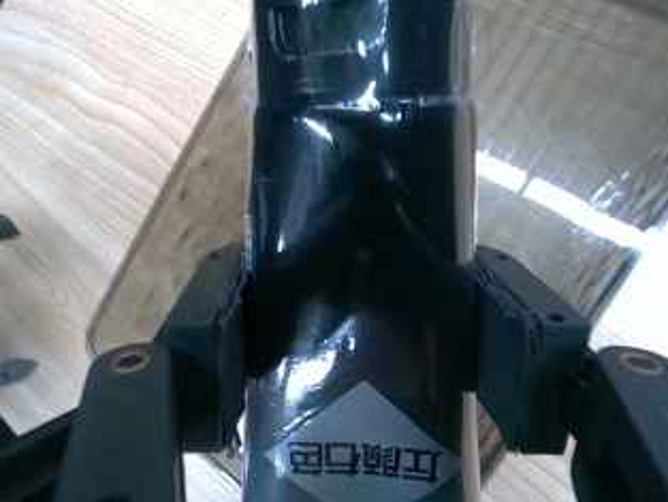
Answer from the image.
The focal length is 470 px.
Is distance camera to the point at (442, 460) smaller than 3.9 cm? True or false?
False

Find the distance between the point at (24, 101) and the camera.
It's roughly 31.5 cm from the lens.

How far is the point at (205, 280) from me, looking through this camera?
Close to 8.3 cm.

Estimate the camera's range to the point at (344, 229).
7.7 cm or so.

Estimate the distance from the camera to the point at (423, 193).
7.7 cm.

